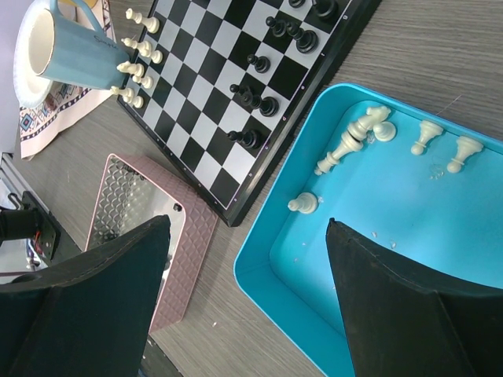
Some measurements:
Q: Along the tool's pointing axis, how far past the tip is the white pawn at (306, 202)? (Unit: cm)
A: 8.4 centimeters
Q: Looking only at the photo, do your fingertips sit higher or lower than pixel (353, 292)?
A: Higher
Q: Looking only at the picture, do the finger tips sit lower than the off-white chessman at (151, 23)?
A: Yes
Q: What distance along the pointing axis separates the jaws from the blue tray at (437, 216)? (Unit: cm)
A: 4.6 centimeters
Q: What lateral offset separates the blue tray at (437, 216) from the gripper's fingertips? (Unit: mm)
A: Right by 137 millimeters
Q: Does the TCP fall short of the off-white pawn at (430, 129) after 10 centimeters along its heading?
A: No
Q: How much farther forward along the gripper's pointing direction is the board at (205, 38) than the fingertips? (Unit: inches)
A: 10.6 inches
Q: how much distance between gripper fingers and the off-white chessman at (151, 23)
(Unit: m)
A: 0.355 meters
